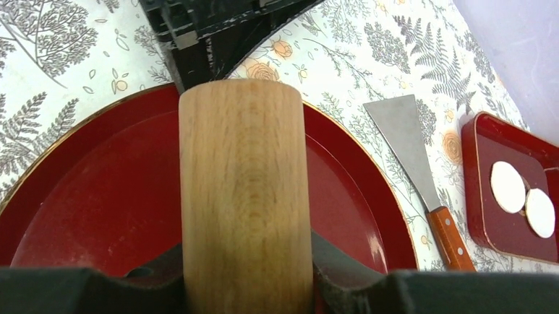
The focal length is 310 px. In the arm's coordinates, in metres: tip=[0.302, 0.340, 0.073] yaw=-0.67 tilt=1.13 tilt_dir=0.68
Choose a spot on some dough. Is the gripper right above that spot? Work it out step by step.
Dough: at (506, 180)
Where the gripper would land: (208, 224)
Error right in the image ≈ 0.383 m
Error up in the image ≈ 0.059 m
Image right, in the arm's axes = (cos(yaw), sin(yaw)) = (cos(-0.67), sin(-0.67)) = (0.784, -0.621)
Image up, in the arm's axes = (-sin(yaw), cos(yaw)) = (0.621, 0.784)
Move = error right · image right + error up · image up = 0.383 · (0.784, -0.621) + 0.059 · (0.621, 0.784) = (0.337, -0.192) m
Target = tip + move = (0.302, 0.340) + (0.337, -0.192) = (0.639, 0.148) m
Length of the move = √(0.337² + (-0.192)²) = 0.388 m
Lined up (within 0.02 m)? 0.388 ≥ 0.02, so no
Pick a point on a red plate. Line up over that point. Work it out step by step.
Red plate: at (87, 213)
Where the gripper would land: (208, 224)
Error right in the image ≈ -0.076 m
Error up in the image ≈ 0.005 m
Image right, in the arm's axes = (cos(yaw), sin(yaw)) = (cos(-0.67), sin(-0.67)) = (0.784, -0.621)
Image up, in the arm's axes = (-sin(yaw), cos(yaw)) = (0.621, 0.784)
Move = error right · image right + error up · image up = -0.076 · (0.784, -0.621) + 0.005 · (0.621, 0.784) = (-0.056, 0.051) m
Target = tip + move = (0.302, 0.340) + (-0.056, 0.051) = (0.246, 0.391) m
Length of the move = √((-0.056)² + 0.051²) = 0.076 m
Already lined up (within 0.02 m)? 0.076 ≥ 0.02, so no
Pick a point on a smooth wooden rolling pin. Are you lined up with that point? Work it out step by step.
Smooth wooden rolling pin: at (246, 247)
Where the gripper would land: (208, 224)
Error right in the image ≈ -0.031 m, ignoring height (the point only appears right of the landing spot because of the viewpoint)
Error up in the image ≈ -0.014 m
Image right, in the arm's axes = (cos(yaw), sin(yaw)) = (cos(-0.67), sin(-0.67)) = (0.784, -0.621)
Image up, in the arm's axes = (-sin(yaw), cos(yaw)) = (0.621, 0.784)
Move = error right · image right + error up · image up = -0.031 · (0.784, -0.621) + (-0.014) · (0.621, 0.784) = (-0.033, 0.008) m
Target = tip + move = (0.302, 0.340) + (-0.033, 0.008) = (0.269, 0.348) m
Length of the move = √((-0.033)² + 0.008²) = 0.034 m
Lined up (within 0.02 m)? 0.034 ≥ 0.02, so no
